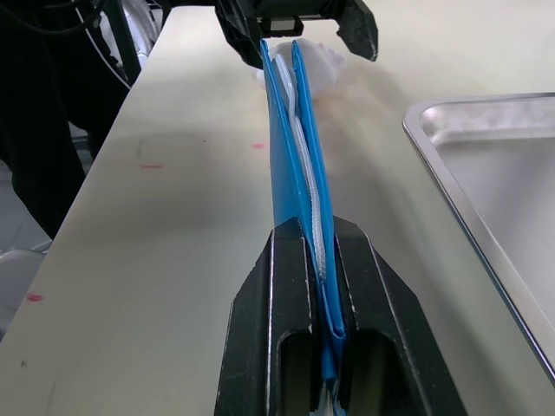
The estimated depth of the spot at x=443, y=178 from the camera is 0.206 m.
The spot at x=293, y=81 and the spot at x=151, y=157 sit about 0.170 m from each other.
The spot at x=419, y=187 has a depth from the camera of 0.219 m.
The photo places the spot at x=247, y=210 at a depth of 0.206 m.
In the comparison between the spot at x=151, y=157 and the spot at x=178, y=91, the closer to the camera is the spot at x=151, y=157.
